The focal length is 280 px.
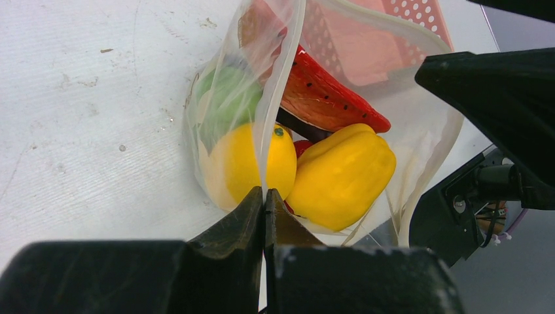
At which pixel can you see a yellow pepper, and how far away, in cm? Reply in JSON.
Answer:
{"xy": [343, 173], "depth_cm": 21.1}

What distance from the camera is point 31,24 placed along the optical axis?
28.4 centimetres

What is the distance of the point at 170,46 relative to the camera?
1.100 ft

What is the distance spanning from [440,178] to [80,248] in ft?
1.791

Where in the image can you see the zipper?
(292, 59)

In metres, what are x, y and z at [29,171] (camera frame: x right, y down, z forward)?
(-0.237, 0.010, 0.269)

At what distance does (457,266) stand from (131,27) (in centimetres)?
59.6

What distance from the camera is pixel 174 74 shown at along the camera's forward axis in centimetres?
33.3

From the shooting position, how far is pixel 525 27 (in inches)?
23.65

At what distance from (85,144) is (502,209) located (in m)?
0.682

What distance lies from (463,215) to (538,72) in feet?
1.518

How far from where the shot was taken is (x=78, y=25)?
0.301 metres

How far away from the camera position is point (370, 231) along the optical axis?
41.0cm

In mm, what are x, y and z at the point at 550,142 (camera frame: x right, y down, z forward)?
(119, -8, 121)

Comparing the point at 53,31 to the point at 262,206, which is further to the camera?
the point at 53,31

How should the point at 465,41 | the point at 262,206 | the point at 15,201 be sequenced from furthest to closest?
the point at 465,41 > the point at 15,201 > the point at 262,206

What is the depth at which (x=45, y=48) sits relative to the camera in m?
0.287

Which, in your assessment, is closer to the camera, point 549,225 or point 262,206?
point 262,206

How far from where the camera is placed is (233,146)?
0.190m
